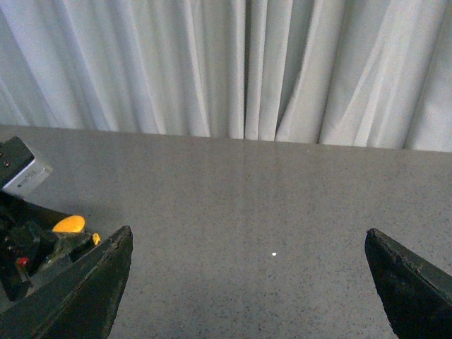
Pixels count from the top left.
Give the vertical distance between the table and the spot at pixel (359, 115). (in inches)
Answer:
3.3 in
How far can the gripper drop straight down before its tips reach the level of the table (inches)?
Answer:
8.9 in
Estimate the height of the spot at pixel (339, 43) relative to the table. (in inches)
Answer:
8.6 in
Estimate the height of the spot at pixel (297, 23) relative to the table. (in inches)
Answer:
9.9 in
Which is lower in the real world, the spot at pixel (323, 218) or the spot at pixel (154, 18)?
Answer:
the spot at pixel (323, 218)
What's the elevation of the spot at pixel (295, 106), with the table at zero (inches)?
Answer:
3.6 in
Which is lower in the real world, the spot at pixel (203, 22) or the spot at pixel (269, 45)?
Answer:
the spot at pixel (269, 45)
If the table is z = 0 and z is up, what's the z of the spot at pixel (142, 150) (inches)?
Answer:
0.0 in
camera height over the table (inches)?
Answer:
11.7 in
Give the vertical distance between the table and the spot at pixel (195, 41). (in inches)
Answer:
8.8 in
